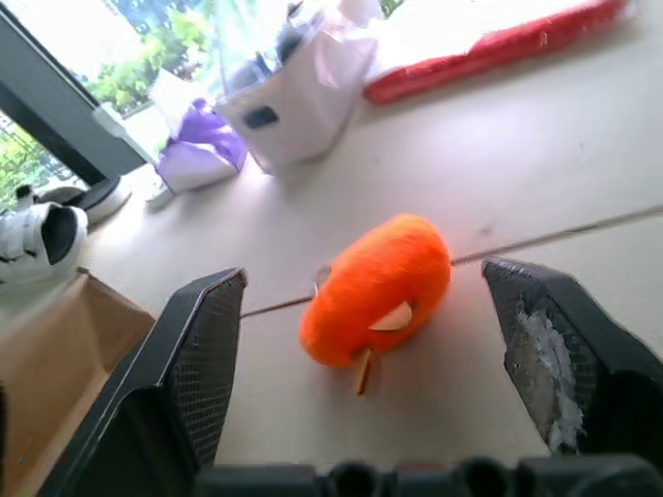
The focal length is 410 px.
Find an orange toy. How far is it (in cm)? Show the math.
Pixel: (379, 285)
Edges: (316, 362), (436, 230)
Size in pixels = √((436 - 316)² + (362 - 230)²) = 178 px
Physical size ≈ 8.5 cm
Distance from the camera = focal length · physical size / size in pixels = 410 · 8.5 / 178 = 19.6 cm
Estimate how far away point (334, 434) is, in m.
0.189
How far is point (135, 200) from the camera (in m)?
0.575
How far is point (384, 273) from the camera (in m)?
0.183
